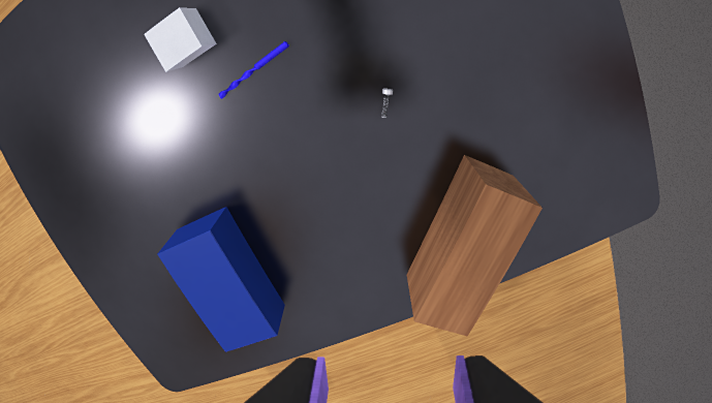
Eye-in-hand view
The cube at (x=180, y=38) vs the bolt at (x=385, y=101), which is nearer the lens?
The cube is in front.
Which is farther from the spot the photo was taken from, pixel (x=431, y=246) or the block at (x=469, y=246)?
Farther: pixel (x=431, y=246)
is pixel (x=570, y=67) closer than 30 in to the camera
Yes.
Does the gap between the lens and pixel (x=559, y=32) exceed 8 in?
Yes.
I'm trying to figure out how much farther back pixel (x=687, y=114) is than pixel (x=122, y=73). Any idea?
It's 33.4 in deeper.
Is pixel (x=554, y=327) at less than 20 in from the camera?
Yes.
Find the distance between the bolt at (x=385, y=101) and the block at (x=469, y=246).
Around 4.7 in.
